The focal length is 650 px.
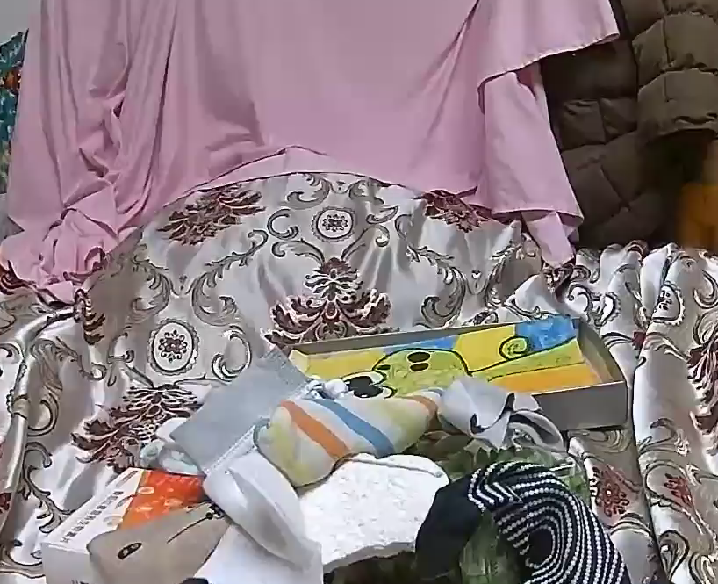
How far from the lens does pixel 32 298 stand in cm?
90.0

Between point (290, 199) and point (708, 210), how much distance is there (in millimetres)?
610

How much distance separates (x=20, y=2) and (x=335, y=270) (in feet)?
3.746

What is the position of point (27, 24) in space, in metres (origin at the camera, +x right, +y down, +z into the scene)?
(-0.786, -0.671, 1.316)

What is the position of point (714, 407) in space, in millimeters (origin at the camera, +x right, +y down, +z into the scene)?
(288, 84, 466)

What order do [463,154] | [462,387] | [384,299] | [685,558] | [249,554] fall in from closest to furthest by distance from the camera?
[685,558] → [249,554] → [462,387] → [384,299] → [463,154]

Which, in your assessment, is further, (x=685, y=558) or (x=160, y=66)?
(x=160, y=66)

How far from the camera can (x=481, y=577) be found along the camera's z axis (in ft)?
1.048

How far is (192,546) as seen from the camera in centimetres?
32.0

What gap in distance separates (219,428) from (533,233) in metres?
0.710

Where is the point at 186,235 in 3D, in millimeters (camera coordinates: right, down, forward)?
(-255, -89, 945)

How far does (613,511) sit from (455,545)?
0.152 meters

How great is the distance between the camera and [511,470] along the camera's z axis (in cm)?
32.1

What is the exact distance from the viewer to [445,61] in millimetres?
1285

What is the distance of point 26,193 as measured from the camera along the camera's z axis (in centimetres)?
128.5

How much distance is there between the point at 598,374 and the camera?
2.036 feet

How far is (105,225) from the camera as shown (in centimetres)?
117.7

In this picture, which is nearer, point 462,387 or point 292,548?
point 292,548

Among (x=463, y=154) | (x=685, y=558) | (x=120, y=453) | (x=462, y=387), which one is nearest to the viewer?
(x=685, y=558)

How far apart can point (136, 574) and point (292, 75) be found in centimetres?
112.9

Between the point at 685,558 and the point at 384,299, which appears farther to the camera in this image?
the point at 384,299

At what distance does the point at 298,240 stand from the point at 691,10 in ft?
2.146

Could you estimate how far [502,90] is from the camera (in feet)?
3.300
